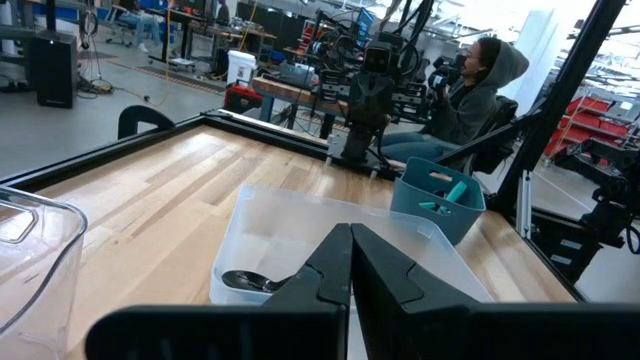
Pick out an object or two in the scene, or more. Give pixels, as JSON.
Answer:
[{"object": "person", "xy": [470, 85]}]

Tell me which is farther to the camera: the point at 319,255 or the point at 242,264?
the point at 242,264

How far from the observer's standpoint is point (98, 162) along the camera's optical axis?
18.31 inches

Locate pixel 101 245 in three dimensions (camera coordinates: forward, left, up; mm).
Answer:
(329, 226, -65)

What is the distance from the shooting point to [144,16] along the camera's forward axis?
15.066 feet

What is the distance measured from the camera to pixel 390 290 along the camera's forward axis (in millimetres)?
63

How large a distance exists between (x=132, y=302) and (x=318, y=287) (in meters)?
0.28

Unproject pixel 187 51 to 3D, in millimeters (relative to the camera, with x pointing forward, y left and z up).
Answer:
(4590, 1920, 1870)

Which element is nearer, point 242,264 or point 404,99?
point 242,264

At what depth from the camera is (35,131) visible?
2380 mm

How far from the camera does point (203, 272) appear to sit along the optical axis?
334 millimetres

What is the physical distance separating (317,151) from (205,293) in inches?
19.44

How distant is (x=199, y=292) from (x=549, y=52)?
543.3cm

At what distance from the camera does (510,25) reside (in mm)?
4273

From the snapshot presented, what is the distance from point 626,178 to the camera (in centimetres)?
69.3

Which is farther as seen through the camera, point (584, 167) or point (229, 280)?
point (584, 167)

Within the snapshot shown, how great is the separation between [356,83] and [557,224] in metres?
0.58

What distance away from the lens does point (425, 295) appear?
0.06 metres
